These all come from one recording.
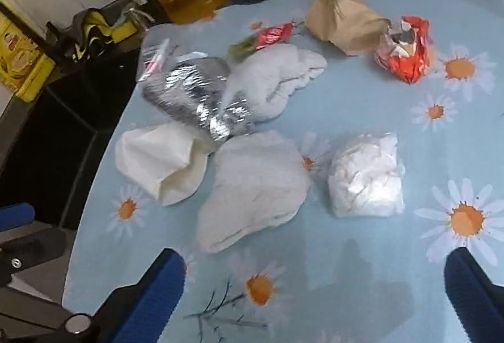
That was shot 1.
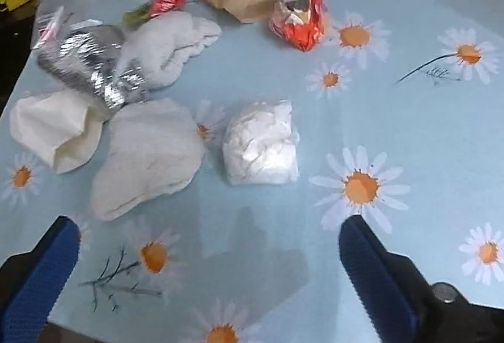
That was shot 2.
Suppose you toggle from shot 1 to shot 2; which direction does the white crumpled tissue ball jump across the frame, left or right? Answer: left
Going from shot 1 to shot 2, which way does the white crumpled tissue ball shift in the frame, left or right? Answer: left
